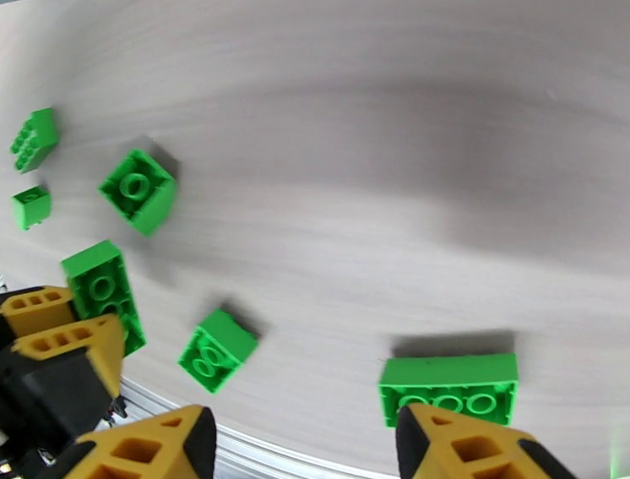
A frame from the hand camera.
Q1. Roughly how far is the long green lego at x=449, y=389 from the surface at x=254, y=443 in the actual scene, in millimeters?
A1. 180 mm

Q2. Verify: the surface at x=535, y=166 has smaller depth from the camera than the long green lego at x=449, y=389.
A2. yes

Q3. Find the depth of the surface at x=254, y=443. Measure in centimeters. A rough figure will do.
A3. 25 cm

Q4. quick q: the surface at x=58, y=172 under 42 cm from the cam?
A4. yes

